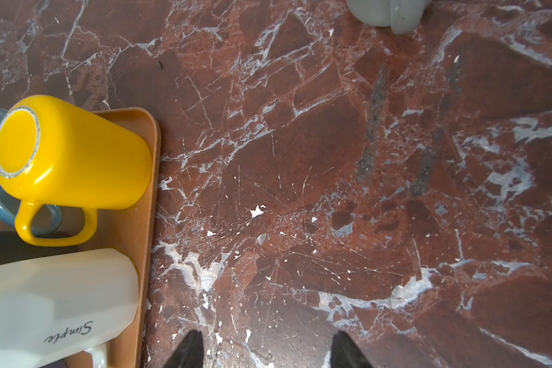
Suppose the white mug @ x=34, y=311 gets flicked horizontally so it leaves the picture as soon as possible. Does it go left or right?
left
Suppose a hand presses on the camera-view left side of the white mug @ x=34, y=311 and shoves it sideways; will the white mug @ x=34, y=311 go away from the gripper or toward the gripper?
toward the gripper
